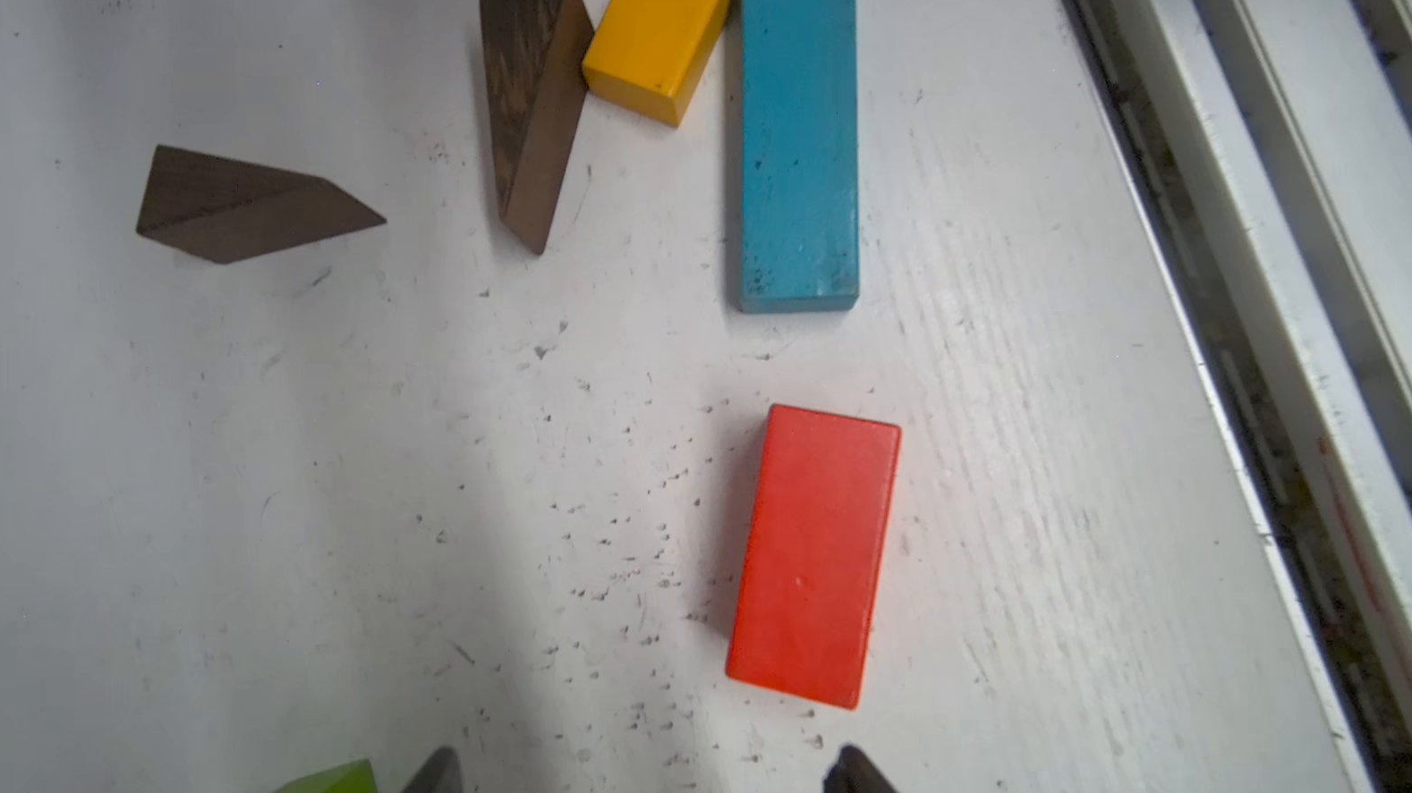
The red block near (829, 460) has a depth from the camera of 13.5 centimeters.
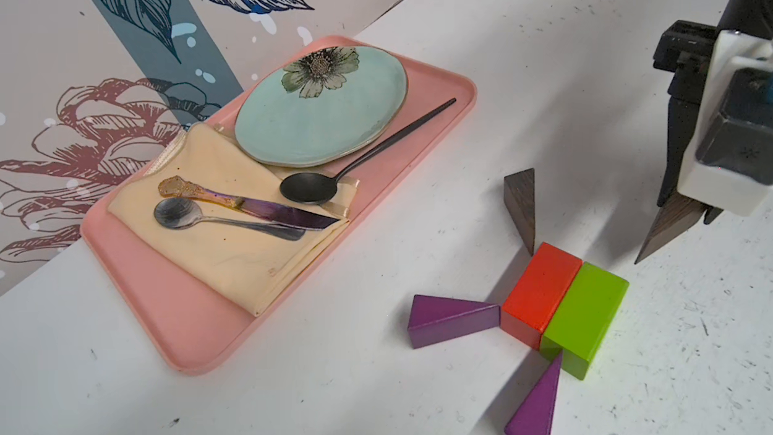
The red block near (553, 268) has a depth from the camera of 28.3 centimeters.
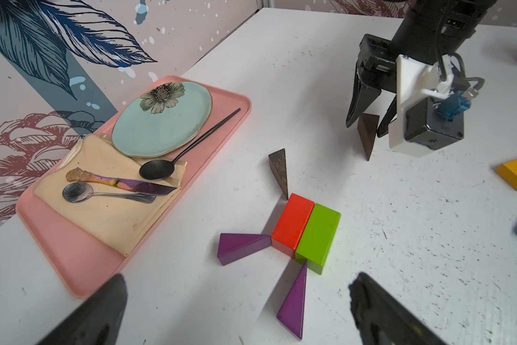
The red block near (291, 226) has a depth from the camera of 26.4 centimeters.
